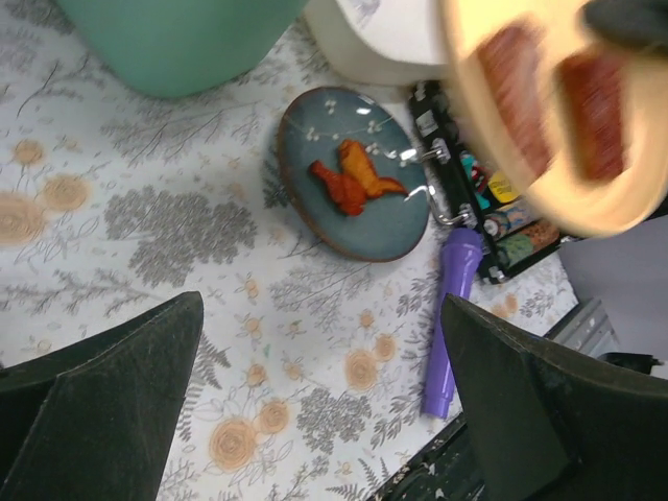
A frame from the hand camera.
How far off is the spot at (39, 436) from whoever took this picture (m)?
Close to 0.065 m.
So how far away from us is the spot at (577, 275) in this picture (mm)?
I'd say 761 mm.
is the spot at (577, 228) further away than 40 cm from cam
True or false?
False.
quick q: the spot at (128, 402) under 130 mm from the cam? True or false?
True.
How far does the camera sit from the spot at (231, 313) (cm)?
The spot at (231, 313) sits about 36.2 cm away.
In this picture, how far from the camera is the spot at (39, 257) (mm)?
About 293 mm.
